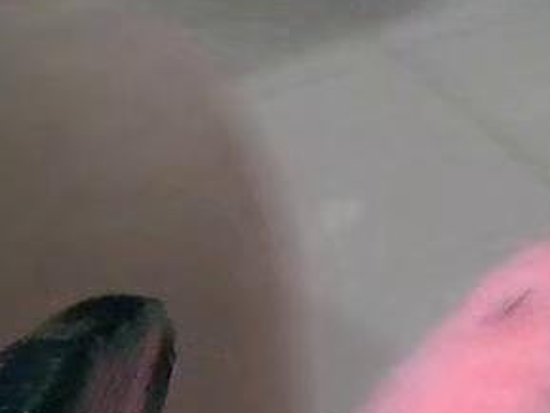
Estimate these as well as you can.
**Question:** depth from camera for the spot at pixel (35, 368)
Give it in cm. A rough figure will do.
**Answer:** 8 centimetres

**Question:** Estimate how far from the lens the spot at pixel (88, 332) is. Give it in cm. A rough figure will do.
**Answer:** 8 centimetres

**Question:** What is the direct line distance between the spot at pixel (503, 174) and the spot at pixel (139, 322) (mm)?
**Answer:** 963 millimetres

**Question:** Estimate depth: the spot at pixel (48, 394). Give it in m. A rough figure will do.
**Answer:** 0.07 metres

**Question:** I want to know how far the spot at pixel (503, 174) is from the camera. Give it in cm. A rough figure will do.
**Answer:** 100 centimetres

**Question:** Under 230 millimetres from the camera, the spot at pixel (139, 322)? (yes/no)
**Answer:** Yes

